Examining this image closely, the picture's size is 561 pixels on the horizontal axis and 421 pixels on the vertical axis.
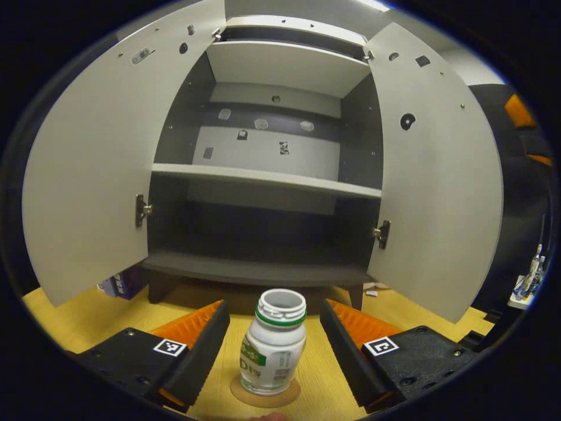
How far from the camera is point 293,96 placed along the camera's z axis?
1.943 ft

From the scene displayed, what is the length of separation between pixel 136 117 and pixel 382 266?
544mm

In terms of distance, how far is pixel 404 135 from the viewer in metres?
0.288

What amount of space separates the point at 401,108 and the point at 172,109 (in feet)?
1.642

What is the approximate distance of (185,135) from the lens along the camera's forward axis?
0.441 meters

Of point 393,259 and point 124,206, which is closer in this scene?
point 124,206

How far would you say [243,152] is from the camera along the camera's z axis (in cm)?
58.6

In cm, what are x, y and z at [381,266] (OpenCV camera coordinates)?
(21.2, 13.0, 33.2)

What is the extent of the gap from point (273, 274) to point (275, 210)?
289mm

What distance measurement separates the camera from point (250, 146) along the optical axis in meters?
0.588

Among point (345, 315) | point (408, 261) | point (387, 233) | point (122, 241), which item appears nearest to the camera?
point (345, 315)

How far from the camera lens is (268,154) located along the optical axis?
599mm

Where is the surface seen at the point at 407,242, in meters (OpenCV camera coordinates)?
(0.228, 0.064, 0.276)

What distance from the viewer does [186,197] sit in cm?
53.6

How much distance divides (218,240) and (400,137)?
0.558 meters

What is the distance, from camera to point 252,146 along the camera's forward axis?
0.588 metres

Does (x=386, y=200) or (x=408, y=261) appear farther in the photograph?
(x=386, y=200)

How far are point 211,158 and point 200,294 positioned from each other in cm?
47.9

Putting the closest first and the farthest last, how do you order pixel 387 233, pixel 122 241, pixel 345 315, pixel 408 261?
1. pixel 345 315
2. pixel 122 241
3. pixel 408 261
4. pixel 387 233

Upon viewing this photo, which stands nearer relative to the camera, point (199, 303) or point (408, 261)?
point (408, 261)

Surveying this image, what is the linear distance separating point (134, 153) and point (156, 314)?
1.285 feet

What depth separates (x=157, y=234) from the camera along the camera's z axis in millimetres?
352

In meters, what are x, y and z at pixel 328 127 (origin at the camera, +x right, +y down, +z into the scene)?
(0.181, -0.351, 0.621)
